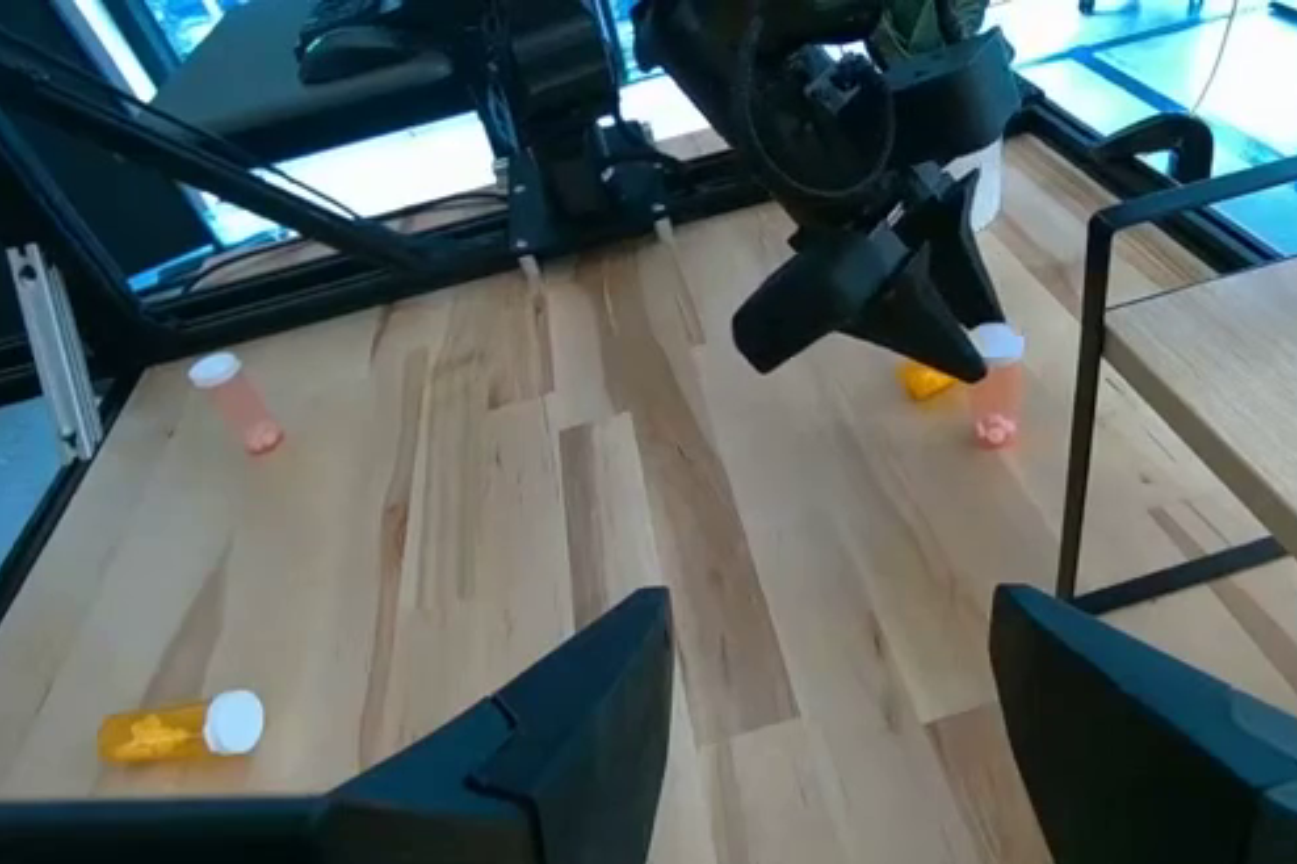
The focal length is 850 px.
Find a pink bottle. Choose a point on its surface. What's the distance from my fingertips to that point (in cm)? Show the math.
Where the fingertips would meet: at (848, 618), depth: about 10.9 cm
Pink bottle: at (219, 379), depth: about 50.8 cm
Ahead = object depth - fingertip depth = 50.8 - 10.9 = 39.9 cm
Right of the fingertips: about -33.9 cm
Down from the fingertips: about -7.5 cm
Total distance = sqrt(ahead^2 + right^2 + down^2) = sqrt(39.9^2 + (-33.9)^2 + (-7.5)^2) = 52.9 cm
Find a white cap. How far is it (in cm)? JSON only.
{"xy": [237, 710], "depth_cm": 36.7}
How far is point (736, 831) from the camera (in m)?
0.313
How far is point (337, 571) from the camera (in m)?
0.449
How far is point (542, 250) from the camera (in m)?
0.649
